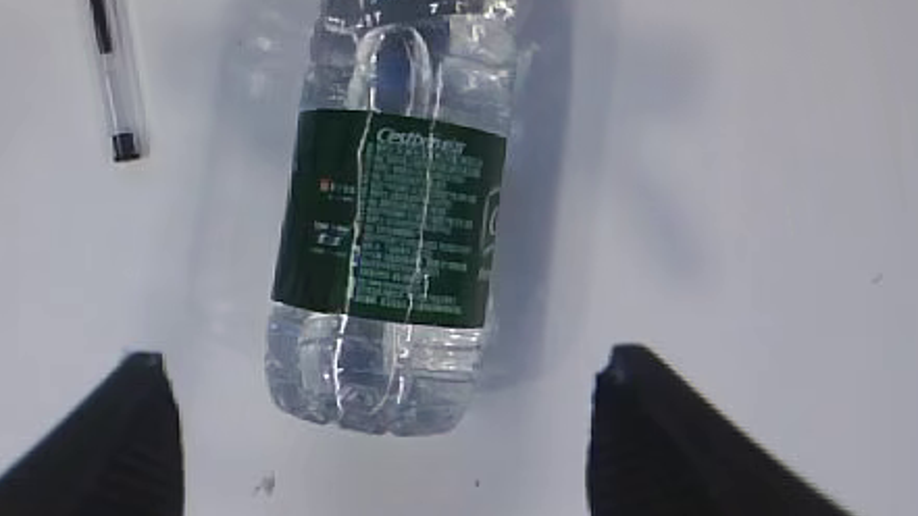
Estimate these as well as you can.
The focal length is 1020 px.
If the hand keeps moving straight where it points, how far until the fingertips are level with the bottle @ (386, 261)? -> 12.9 centimeters
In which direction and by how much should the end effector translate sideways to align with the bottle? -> Right by 0.4 centimeters
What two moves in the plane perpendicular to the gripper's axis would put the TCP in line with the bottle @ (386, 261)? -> Right by 0.4 centimeters / down by 5.8 centimeters
